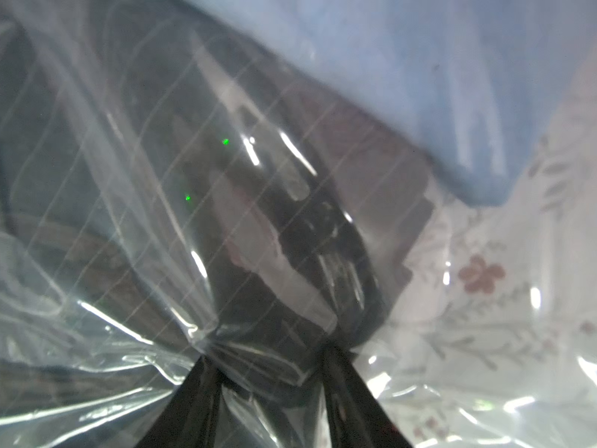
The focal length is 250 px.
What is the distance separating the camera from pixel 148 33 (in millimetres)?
66

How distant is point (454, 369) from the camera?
105 millimetres

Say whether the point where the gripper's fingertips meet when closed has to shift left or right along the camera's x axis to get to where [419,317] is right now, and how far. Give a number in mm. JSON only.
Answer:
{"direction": "right", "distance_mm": 56}

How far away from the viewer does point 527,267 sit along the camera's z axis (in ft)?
0.333

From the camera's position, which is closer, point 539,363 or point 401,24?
point 401,24

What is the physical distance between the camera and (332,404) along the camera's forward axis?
0.090 metres

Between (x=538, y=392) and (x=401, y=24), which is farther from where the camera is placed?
(x=538, y=392)

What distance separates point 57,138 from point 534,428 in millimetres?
192

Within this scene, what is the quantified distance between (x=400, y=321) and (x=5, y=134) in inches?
5.84

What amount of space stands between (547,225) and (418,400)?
77 mm

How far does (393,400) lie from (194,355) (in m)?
0.080

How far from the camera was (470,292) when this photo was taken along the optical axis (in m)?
0.103

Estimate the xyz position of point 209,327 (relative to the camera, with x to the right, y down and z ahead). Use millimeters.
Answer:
(-35, 37, 94)

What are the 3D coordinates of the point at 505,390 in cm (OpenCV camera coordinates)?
(7.8, 5.9, 10.5)

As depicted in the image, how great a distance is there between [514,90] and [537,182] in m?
0.031

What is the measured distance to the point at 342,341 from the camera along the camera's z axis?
3.91 inches

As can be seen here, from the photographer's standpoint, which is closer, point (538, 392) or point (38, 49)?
point (38, 49)

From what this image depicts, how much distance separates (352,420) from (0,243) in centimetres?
12.0

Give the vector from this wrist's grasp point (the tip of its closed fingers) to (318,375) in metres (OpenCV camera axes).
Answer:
(0.017, 0.005, 0.004)

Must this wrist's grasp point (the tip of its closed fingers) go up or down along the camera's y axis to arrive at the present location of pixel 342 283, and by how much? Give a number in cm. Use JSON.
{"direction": "up", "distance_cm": 2.9}

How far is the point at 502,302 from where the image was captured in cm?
10.3

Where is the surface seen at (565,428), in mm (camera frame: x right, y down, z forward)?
(98, 71, 106)

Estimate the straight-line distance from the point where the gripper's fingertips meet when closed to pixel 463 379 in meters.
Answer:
0.074

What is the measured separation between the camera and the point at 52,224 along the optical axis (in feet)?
0.239

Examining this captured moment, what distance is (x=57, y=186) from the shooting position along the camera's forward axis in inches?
2.79
